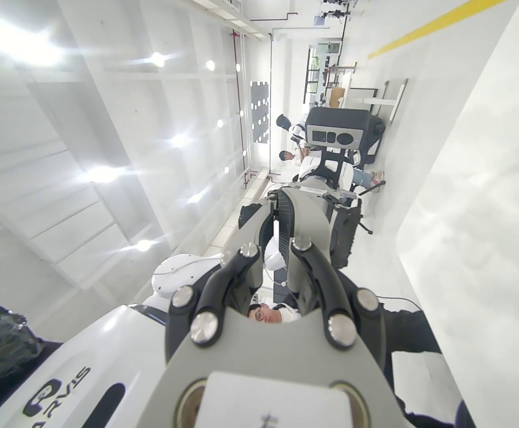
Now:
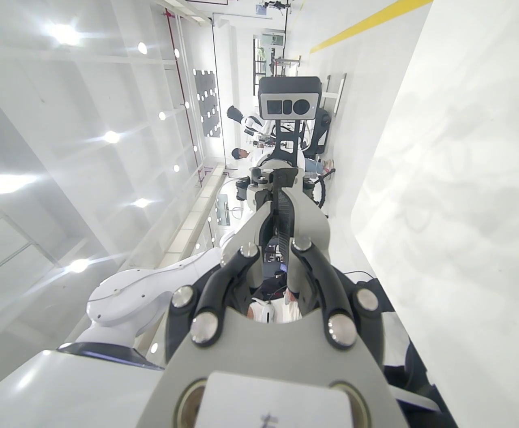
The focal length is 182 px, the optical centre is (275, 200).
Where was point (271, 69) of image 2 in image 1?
[323, 77]
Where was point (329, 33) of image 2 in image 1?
[390, 37]
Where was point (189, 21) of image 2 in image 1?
[251, 38]
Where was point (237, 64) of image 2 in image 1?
[290, 74]
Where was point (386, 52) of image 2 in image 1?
[459, 54]
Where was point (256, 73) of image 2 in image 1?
[308, 81]
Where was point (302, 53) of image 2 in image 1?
[358, 59]
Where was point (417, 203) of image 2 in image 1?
[478, 229]
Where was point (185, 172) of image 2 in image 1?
[233, 174]
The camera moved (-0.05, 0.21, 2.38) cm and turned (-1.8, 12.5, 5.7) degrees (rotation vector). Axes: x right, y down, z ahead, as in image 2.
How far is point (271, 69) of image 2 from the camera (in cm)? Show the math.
In image 1: (323, 77)
Lens distortion: small
With the camera's turn undone = (323, 77) rotated by (1.8, -12.5, -5.7) degrees = (270, 70)
Parallax in x = 270 − 271 = -1 px, too small to triangulate
Depth by eye ≈ 560.8 cm
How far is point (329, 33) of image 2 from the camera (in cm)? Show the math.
In image 1: (390, 37)
Lens distortion: small
With the camera's turn undone = (390, 37) rotated by (1.8, -12.5, -5.7) degrees = (328, 35)
Parallax in y = 35 − 33 = 2 px, too small to triangulate
Depth by eye ≈ 282.6 cm
